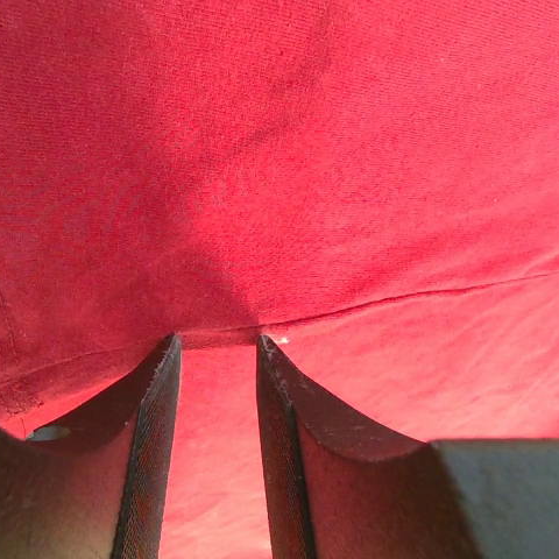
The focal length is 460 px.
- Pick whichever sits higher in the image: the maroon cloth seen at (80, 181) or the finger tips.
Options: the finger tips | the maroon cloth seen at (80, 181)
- the maroon cloth seen at (80, 181)
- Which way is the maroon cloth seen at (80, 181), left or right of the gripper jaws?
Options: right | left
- left
